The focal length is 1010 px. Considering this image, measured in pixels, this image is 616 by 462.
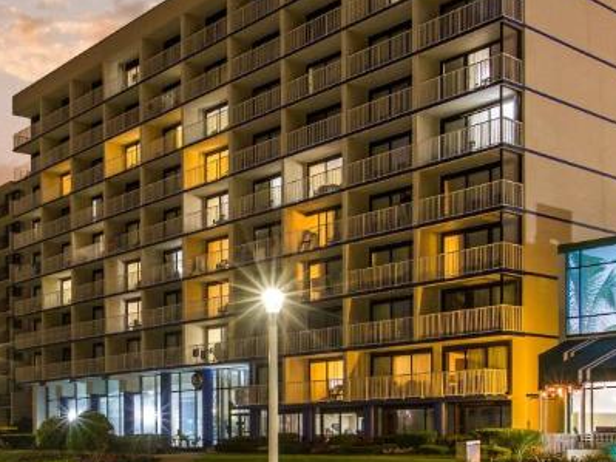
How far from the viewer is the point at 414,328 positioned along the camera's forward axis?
152 feet

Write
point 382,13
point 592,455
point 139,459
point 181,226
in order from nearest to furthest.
1. point 592,455
2. point 139,459
3. point 382,13
4. point 181,226

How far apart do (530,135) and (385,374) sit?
41.5ft

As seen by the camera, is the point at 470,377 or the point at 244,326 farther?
the point at 244,326

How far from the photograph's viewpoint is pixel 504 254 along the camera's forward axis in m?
43.8

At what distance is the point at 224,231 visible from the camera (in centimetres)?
5838

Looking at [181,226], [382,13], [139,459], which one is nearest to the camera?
[139,459]

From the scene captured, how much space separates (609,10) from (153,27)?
27009 millimetres

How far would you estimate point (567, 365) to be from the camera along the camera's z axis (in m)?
42.2

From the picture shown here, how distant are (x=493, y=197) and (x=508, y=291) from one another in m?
4.00

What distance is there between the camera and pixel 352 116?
2018 inches

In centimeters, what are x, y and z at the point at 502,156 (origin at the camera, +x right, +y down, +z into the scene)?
(788, -302, 4476)

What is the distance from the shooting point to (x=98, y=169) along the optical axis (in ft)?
230

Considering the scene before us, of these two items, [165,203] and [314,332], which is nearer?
[314,332]

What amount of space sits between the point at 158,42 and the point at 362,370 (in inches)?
1099

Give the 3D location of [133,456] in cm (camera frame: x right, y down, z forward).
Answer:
(-713, 931, 4083)

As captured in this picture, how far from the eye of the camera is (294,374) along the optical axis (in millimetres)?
52318

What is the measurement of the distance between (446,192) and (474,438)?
12614mm

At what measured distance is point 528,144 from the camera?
45027mm

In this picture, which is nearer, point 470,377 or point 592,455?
point 592,455

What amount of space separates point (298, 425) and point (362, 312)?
695 cm

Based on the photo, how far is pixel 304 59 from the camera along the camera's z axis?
54988mm

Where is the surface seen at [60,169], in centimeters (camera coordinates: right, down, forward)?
(-1848, -471, 7457)
